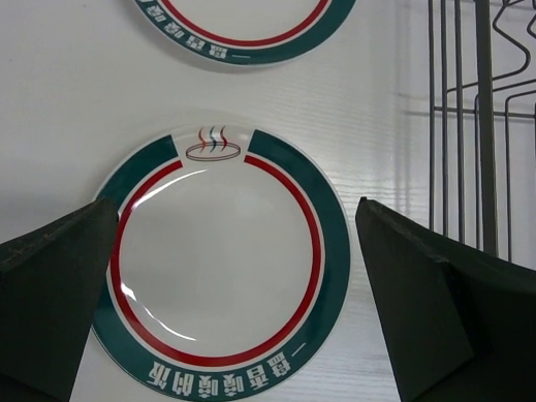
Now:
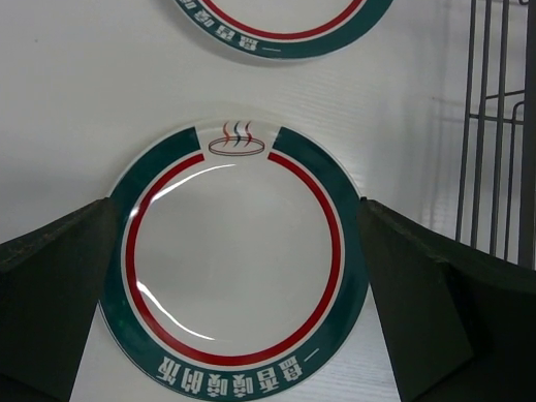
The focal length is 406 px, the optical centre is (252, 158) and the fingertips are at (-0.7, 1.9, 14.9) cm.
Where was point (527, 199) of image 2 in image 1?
[487, 186]
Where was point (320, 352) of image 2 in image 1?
[307, 347]
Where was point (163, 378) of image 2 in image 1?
[154, 383]
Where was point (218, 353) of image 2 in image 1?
[207, 355]
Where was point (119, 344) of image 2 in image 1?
[108, 352]
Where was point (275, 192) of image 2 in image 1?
[253, 194]
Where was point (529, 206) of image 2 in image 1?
[490, 192]
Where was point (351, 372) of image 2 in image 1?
[339, 364]
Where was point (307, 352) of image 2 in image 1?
[294, 348]
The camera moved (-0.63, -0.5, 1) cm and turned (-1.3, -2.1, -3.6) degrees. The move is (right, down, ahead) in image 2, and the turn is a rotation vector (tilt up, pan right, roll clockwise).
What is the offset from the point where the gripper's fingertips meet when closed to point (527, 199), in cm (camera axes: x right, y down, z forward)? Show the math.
Same point in image 1: (487, 186)
Lens distortion: small
Without the rotation = (487, 186) rotated by (1.3, 2.1, 3.6) degrees = (505, 193)
Shift in x = 505 - 527 = -22 px
Pixels from centre = 505 - 252 = 253 px
Depth = (focal length * move right - pixels from centre * move ahead) / shift = (406 * (-0.63) - 253 * 1) / (-22) = (-255.78 - 253) / (-22) = -508.78 / (-22) = 23.1 cm
Right of the camera: about 15.8 cm
Down from the camera: about 2.4 cm
Offset = (right, down, depth) - fingertips = (15.8, 2.4, 23.1) - (-0.7, 1.9, 14.9) = (16.5, 0.5, 8.2) cm
Between the fingers? no
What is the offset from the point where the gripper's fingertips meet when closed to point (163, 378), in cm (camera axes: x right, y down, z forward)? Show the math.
Same point in image 1: (154, 383)
Lens distortion: small
Without the rotation = (154, 383) rotated by (1.3, 2.1, 3.6) degrees = (157, 363)
Shift in y = 363 - 378 = -15 px
Pixels from centre = 363 - 158 = 205 px
Depth = (focal length * move down - pixels from centre * move ahead) / shift = (406 * (-0.5) - 205 * 1) / (-15) = (-203 - 205) / (-15) = -408 / (-15) = 27.2 cm
Right of the camera: about -6.0 cm
Down from the camera: about 14.9 cm
Offset = (right, down, depth) - fingertips = (-6.0, 14.9, 27.2) - (-0.7, 1.9, 14.9) = (-5.3, 13.0, 12.3) cm
Between the fingers? no
